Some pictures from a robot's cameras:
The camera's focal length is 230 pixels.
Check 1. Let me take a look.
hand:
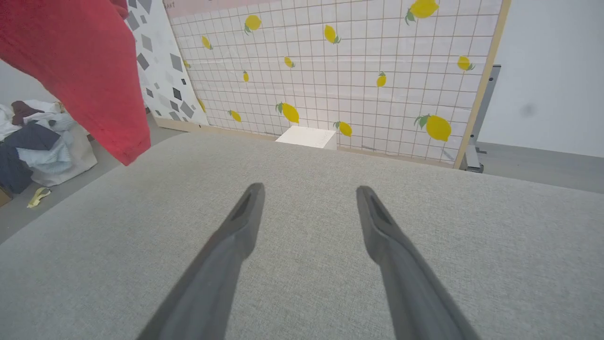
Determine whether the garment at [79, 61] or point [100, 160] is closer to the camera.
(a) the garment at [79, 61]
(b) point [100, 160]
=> (a) the garment at [79, 61]
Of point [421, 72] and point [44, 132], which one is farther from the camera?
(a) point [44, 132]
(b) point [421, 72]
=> (a) point [44, 132]
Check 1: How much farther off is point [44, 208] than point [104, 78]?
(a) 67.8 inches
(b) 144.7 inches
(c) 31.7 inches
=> (c) 31.7 inches
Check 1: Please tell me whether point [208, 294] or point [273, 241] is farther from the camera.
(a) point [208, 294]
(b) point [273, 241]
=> (b) point [273, 241]
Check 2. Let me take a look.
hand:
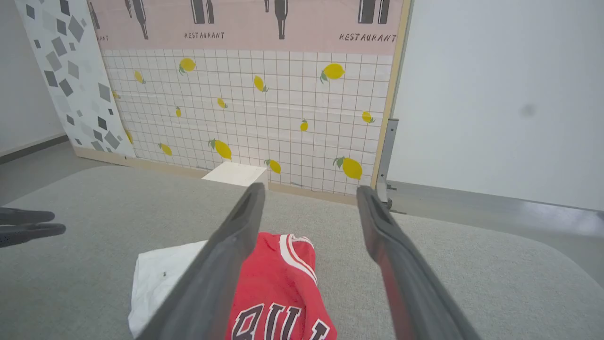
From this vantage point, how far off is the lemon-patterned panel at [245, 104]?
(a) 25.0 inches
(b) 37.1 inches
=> (b) 37.1 inches
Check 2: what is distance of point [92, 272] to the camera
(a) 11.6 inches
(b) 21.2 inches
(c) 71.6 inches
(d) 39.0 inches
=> (a) 11.6 inches
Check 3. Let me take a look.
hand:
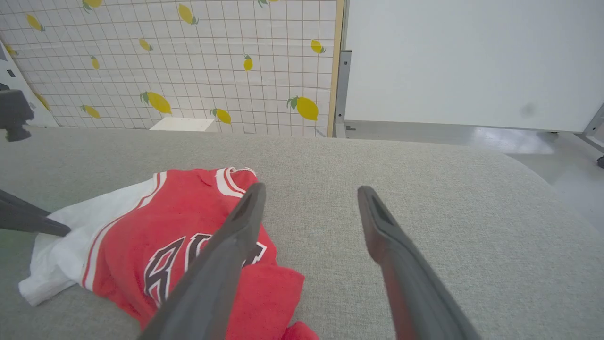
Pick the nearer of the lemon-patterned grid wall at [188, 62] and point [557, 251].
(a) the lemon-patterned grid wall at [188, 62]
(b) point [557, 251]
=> (b) point [557, 251]
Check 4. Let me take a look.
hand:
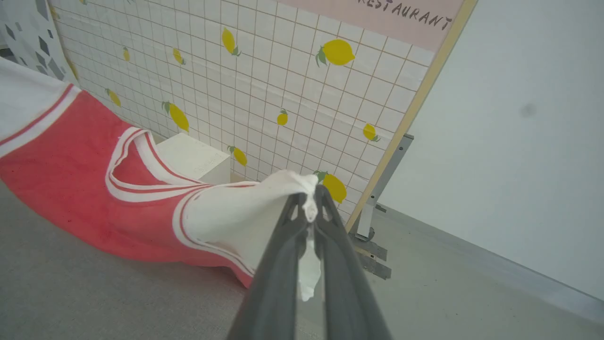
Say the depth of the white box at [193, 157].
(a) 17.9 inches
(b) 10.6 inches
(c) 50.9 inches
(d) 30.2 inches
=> (d) 30.2 inches
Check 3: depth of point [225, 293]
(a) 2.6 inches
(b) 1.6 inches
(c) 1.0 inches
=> (a) 2.6 inches
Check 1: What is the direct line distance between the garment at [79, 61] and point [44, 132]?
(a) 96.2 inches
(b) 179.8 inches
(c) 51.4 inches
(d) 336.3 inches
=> (c) 51.4 inches
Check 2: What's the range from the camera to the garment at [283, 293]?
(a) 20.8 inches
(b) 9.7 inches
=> (b) 9.7 inches
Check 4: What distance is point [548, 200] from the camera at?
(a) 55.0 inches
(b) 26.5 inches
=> (b) 26.5 inches
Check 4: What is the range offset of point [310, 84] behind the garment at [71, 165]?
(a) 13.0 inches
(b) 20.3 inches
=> (a) 13.0 inches
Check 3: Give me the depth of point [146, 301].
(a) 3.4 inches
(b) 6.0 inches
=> (b) 6.0 inches
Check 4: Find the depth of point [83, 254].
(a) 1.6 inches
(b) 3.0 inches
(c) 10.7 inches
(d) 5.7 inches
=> (c) 10.7 inches
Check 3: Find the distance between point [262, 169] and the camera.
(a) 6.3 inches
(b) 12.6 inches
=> (b) 12.6 inches
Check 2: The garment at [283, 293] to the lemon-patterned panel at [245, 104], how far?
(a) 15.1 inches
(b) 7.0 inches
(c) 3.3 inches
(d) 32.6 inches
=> (d) 32.6 inches
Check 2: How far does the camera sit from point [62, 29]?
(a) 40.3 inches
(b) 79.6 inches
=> (a) 40.3 inches
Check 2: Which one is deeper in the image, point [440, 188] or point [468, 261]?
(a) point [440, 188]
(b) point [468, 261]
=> (a) point [440, 188]
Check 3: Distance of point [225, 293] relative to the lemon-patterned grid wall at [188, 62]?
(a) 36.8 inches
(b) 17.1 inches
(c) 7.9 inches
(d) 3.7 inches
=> (a) 36.8 inches
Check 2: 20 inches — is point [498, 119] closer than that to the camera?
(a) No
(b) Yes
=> (a) No
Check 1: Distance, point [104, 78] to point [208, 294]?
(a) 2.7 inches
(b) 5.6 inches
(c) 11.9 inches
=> (c) 11.9 inches
